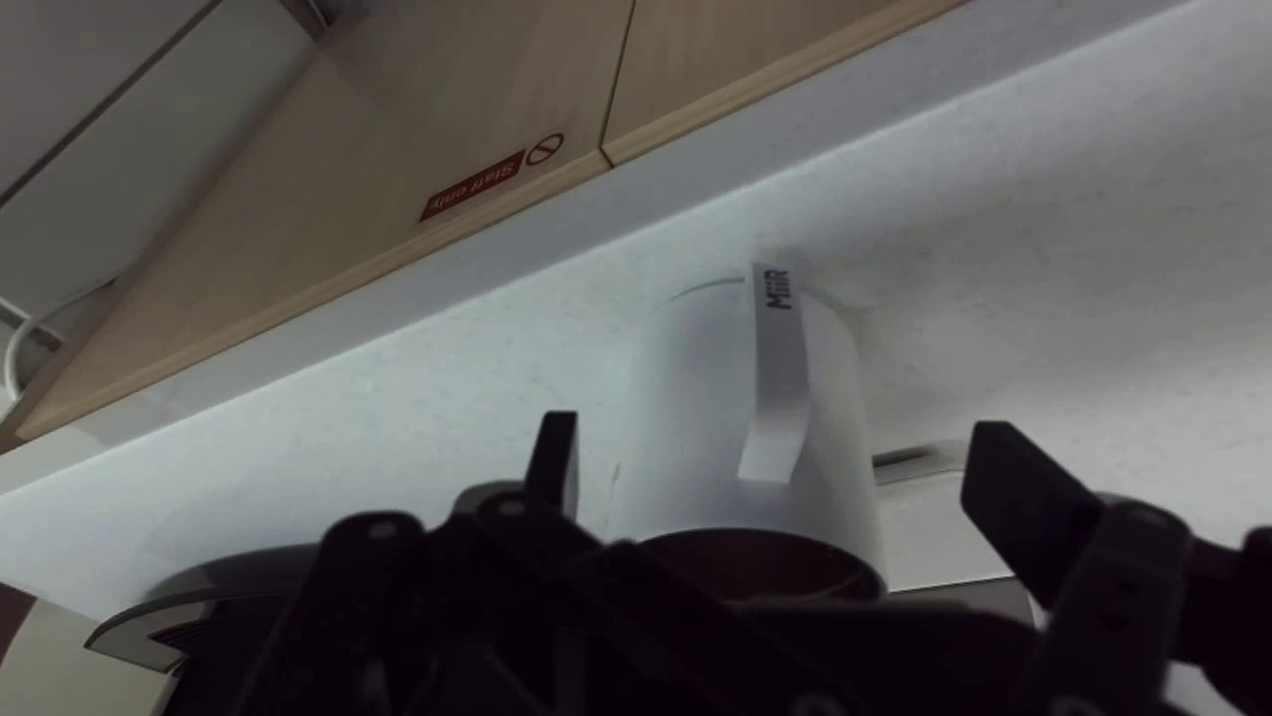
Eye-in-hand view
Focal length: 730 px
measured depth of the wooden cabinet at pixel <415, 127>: 499 mm
